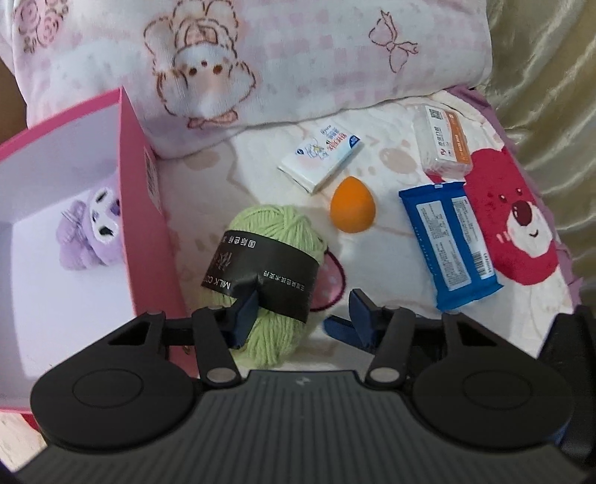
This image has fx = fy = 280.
Q: Depth of the surface at column 354, row 226 from the viewer?
A: ~24.1 centimetres
Q: By how much does the camera's distance to the surface at column 476, row 111 exceed its distance to the surface at column 363, row 178?
A: ~6.0 centimetres
Q: Guess how far the surface at column 165, row 33 is from the lens.
A: ~17.1 centimetres
Q: Is it the case that the surface at column 476, row 204 is closer to the camera than the surface at column 67, row 181? Write 1 for yes and 0 for no.
A: 0
Q: distance from camera to the surface at column 295, row 252?
A: ~17.6 centimetres
Q: Q: distance between the surface at column 476, row 204 and the surface at column 354, row 226?
A: ~16.7 centimetres
Q: I'm wondering how far the surface at column 165, row 33 is from the surface at column 363, row 178.
A: ~23.6 centimetres
